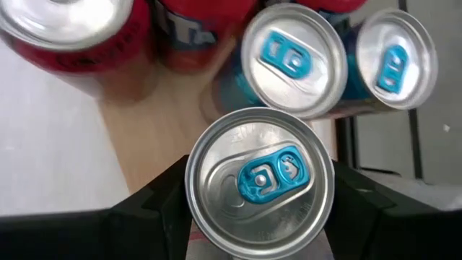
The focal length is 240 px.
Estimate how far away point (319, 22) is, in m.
0.11
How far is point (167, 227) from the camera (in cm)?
5.9
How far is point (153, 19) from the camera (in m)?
0.14
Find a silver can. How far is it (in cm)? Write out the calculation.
Position in the image: (292, 53)
Edge pixels: (243, 40), (346, 78)
Size in the image = √((346 - 243)² + (78 - 40)²) = 110 px
True size ≈ 5.2 cm
Depth = focal length · true size / size in the image = 240 · 5.2 / 110 = 11.3 cm
